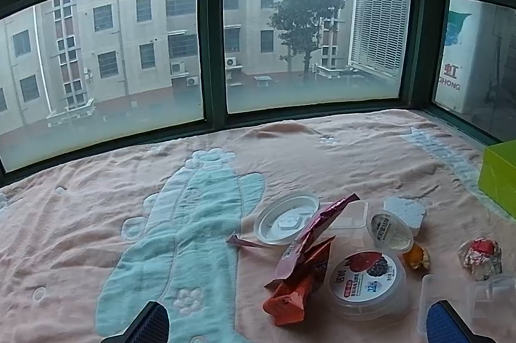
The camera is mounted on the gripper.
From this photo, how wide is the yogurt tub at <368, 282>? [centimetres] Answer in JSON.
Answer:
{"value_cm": 8.5}
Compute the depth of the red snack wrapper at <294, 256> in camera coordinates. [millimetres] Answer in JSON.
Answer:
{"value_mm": 312}
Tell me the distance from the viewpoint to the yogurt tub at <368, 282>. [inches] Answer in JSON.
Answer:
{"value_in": 12.7}
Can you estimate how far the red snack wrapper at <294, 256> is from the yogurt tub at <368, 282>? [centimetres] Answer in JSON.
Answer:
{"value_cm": 8.4}
